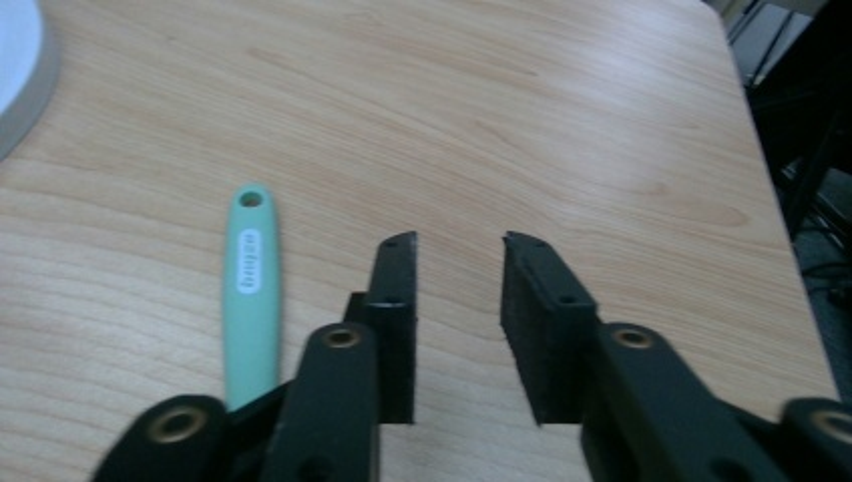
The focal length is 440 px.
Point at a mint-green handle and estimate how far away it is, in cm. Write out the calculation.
Location: (252, 266)
Opposite edges: (224, 297), (278, 297)
Size in pixels = 278 - 224 = 54 px
Real size ≈ 1.6 cm
Depth = focal length × real size / size in pixels = 440 × 1.6 / 54 = 13.0 cm
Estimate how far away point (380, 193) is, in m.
0.174
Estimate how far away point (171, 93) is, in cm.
18.3
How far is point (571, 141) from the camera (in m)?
0.215
